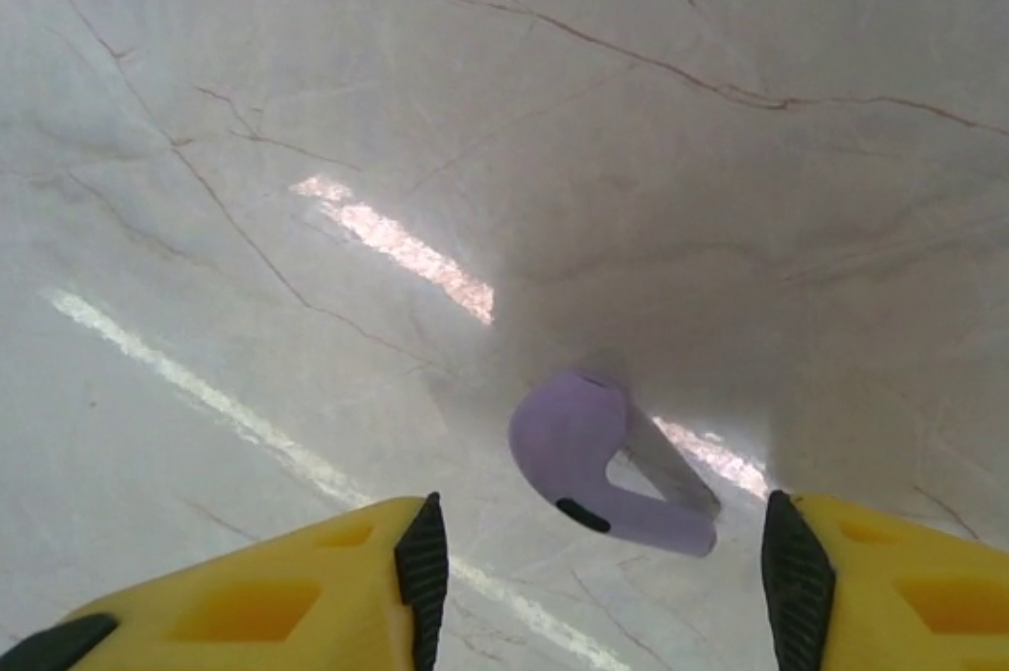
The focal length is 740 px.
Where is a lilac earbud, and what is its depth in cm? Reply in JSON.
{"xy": [568, 426], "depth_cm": 9.7}
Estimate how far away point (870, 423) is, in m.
0.096
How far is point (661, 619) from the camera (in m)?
0.113
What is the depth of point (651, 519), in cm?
10.1
